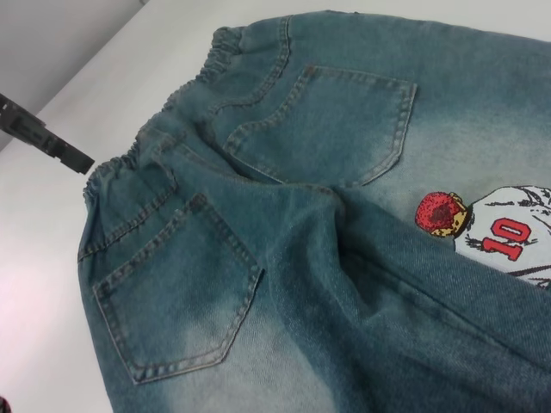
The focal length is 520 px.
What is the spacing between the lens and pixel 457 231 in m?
0.283

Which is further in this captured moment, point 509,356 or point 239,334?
point 239,334

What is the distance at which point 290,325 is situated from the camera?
28.2 cm

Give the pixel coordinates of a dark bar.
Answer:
[47, 137]

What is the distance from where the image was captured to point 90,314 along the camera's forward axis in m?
0.395

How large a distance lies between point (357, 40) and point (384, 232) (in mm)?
179

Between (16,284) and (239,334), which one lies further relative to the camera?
(16,284)

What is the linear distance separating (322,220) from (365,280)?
4.1cm

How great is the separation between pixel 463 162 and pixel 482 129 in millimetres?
24

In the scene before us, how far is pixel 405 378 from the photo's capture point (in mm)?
251

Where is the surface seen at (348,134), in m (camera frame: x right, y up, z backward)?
(0.047, 0.051, -0.364)

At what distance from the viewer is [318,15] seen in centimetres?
43.0

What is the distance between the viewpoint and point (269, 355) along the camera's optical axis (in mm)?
301

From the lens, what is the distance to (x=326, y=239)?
28.8 centimetres

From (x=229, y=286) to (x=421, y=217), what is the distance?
0.133 m

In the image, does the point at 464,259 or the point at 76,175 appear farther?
the point at 76,175

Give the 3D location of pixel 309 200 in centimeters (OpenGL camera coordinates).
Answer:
(1.7, 0.5, -30.8)

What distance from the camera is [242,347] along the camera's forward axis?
12.39 inches
